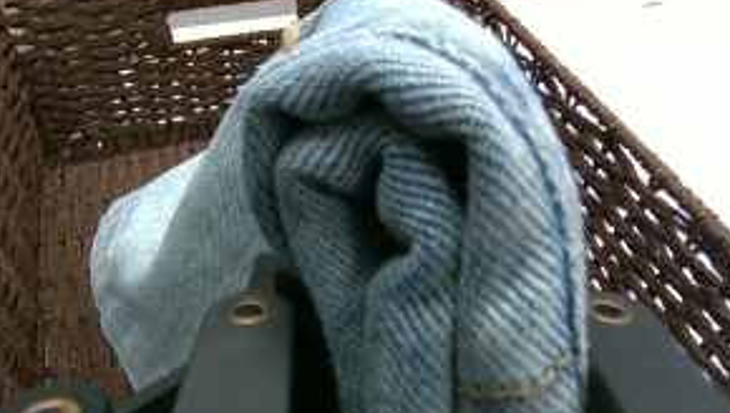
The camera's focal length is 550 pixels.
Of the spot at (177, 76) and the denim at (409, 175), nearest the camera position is the denim at (409, 175).
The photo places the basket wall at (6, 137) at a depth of 26 cm.
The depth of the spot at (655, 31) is 54 cm.
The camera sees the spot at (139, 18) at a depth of 31 cm.
